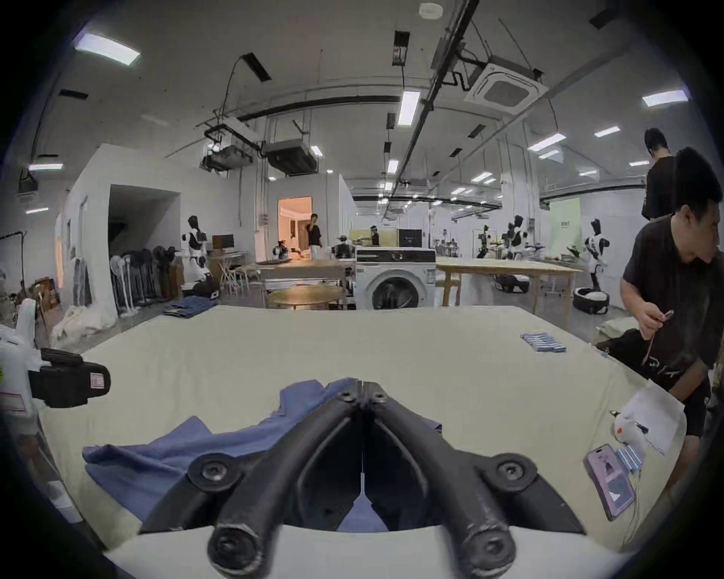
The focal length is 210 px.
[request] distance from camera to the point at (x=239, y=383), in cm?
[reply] Close to 43.1 cm.
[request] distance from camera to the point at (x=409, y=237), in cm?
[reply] Close to 749.7 cm.
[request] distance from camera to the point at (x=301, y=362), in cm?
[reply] Close to 55.3 cm.
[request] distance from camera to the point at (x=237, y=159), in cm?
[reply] Close to 443.0 cm.
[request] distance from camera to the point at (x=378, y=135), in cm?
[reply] Close to 676.0 cm.
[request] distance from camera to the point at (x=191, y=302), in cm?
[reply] Close to 93.9 cm.
